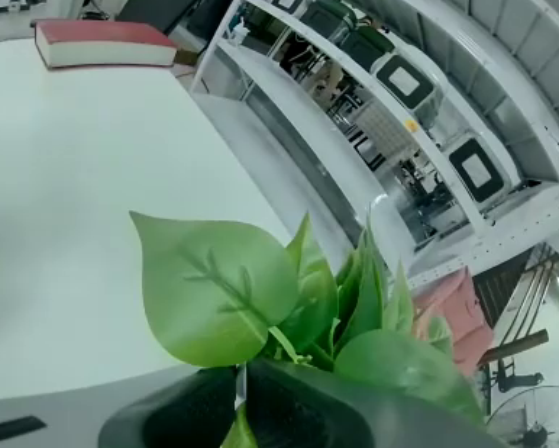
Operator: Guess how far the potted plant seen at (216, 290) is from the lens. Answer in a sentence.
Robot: It's roughly 9.4 cm from the lens.
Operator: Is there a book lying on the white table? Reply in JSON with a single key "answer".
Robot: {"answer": "yes"}
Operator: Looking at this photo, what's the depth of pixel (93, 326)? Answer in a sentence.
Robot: The depth is 12.1 cm.
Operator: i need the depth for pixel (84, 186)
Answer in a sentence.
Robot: That's 17.4 cm.
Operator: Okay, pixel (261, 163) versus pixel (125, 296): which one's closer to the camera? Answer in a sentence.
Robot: Pixel (125, 296) is in front.
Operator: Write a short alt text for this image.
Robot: Robot gripper close to green leaves beside a white table, with storage shelves behind.
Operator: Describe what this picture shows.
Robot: A tilted, wide-angle view shows dark gripper fingers at a green leafy plant by a white tabletop with a red book on it, with metal shelves holding dark bins in the background.
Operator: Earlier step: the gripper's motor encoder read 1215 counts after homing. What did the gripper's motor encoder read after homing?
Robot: 1215 counts
